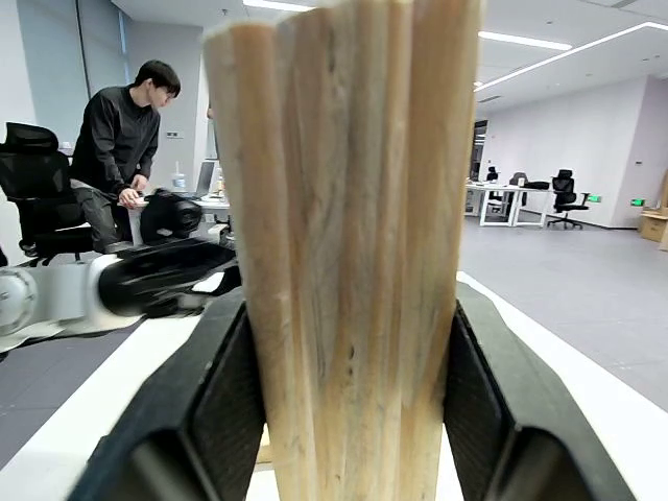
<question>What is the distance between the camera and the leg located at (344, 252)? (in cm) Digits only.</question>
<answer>6.5</answer>
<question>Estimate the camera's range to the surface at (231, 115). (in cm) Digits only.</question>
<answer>6.0</answer>
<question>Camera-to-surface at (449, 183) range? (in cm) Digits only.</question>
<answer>6.1</answer>
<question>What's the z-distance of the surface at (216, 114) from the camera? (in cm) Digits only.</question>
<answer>6.1</answer>
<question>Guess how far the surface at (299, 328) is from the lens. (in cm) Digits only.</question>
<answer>7.0</answer>
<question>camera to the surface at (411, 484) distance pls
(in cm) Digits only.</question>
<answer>8.5</answer>
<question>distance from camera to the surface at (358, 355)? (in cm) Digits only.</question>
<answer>7.2</answer>
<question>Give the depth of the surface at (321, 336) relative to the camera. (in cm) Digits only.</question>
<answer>7.1</answer>
